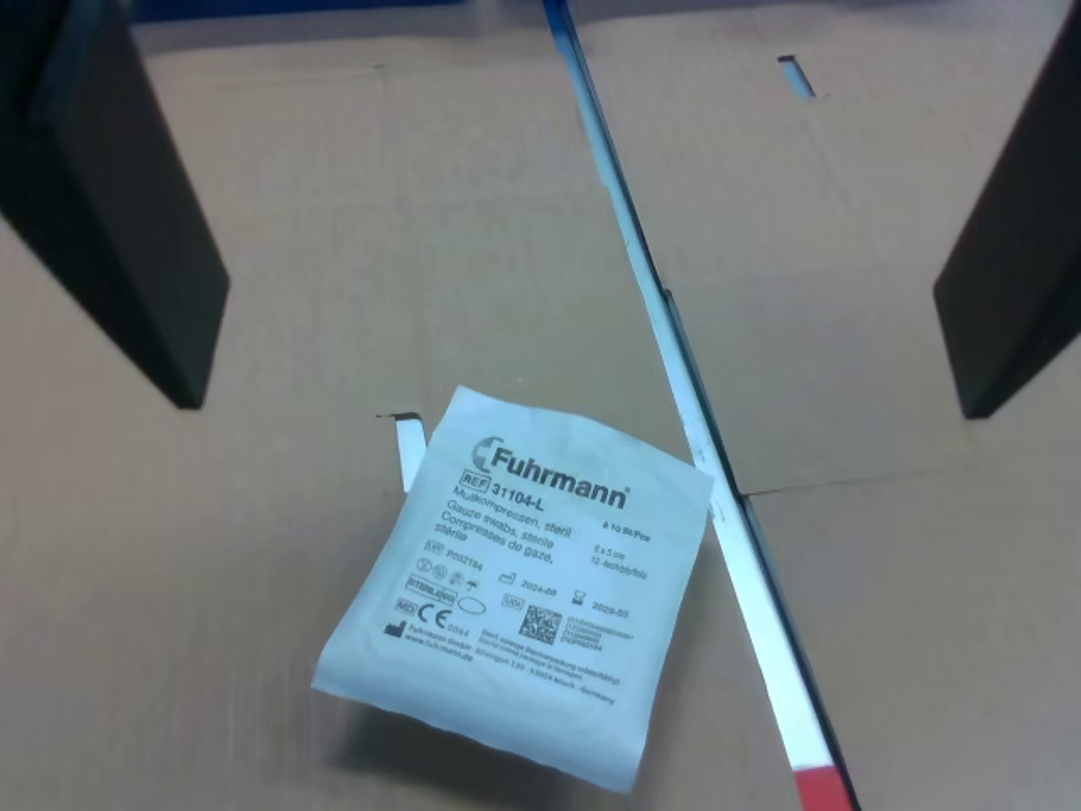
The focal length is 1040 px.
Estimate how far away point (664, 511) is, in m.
0.260
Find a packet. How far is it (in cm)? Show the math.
Position in the image: (509, 624)
Endpoints: (470, 737), (580, 418)
Span in the image = sqrt((580 - 470)**2 + (737 - 418)**2) = 337 px
Physical span ~ 8.5 cm
Depth = focal length * physical span / span in the image = 1040 * 8.5 / 337 = 26.2 cm
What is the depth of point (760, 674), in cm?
26.3
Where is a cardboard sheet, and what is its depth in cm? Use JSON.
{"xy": [402, 198], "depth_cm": 36.7}
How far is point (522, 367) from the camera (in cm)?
32.2
